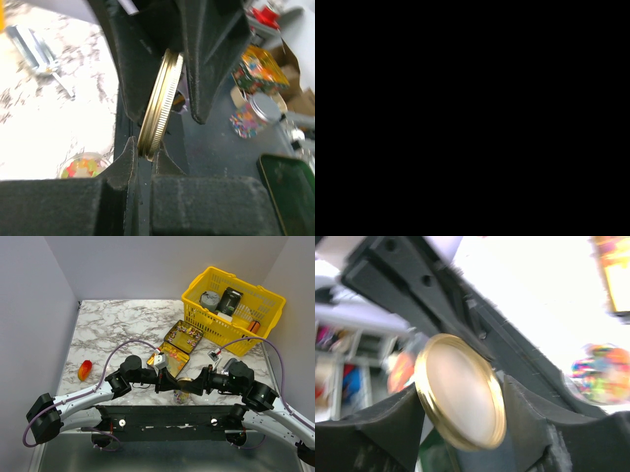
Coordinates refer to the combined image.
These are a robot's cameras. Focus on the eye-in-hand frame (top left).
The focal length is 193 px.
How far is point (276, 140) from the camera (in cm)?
59.1
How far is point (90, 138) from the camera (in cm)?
37.2
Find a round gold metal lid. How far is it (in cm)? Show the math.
Location: (160, 103)
Edge pixels: (148, 101), (170, 108)
Size in pixels = sqrt((170 - 148)^2 + (108 - 101)^2) = 23 px
True size ≈ 1.4 cm
Distance = focal length * true size / size in pixels = 193 * 1.4 / 23 = 11.7 cm
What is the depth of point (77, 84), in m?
0.431
